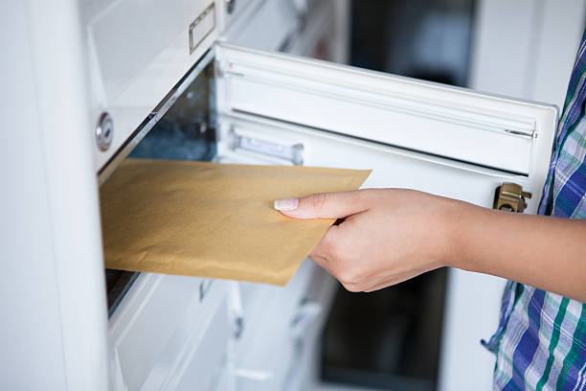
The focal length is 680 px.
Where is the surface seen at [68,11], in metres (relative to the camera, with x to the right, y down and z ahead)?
(-0.16, -0.13, 0.48)

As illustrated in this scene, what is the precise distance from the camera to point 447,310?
75.5 inches

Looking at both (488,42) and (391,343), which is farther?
(391,343)

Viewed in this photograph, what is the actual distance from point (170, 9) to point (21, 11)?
0.25m

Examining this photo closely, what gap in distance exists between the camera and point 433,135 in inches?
32.4

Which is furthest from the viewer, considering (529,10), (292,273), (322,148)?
(529,10)

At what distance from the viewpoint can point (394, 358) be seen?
2195 mm

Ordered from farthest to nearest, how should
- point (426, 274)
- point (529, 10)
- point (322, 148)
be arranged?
point (426, 274) > point (529, 10) > point (322, 148)

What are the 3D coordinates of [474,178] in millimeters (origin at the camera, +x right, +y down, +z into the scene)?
(222, -20, 829)

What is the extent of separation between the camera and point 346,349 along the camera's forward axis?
222cm

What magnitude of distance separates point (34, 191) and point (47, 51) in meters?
0.12

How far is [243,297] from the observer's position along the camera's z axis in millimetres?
1151

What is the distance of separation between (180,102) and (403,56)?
3.69 feet

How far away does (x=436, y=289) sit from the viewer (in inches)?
83.0

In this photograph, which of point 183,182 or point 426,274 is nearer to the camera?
point 183,182

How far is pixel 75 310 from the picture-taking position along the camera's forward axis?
1.90ft

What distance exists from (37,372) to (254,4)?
2.14 feet

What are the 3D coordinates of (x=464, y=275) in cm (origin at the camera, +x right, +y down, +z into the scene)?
(46, 21, 180)

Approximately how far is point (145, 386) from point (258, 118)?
0.37 metres

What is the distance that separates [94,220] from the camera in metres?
0.54

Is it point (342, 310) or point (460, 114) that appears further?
point (342, 310)

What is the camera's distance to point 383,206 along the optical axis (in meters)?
0.72

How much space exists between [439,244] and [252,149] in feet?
1.06
